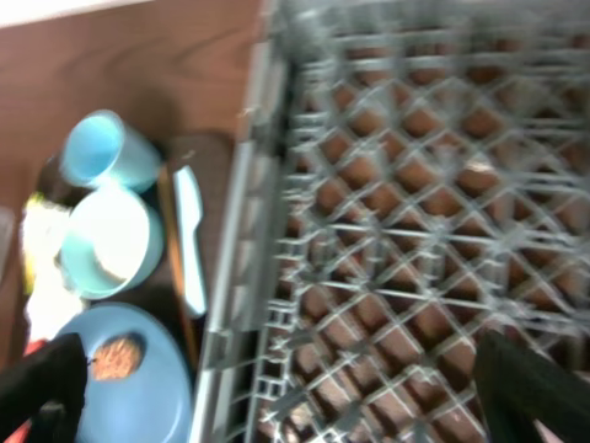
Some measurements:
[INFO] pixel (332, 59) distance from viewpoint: 42.4 centimetres.
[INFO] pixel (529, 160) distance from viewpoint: 34.5 centimetres.
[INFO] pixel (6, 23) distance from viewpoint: 64.3 centimetres.
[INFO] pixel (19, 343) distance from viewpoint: 49.7 centimetres.
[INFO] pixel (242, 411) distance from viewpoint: 37.0 centimetres.
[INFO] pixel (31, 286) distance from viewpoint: 48.9 centimetres.
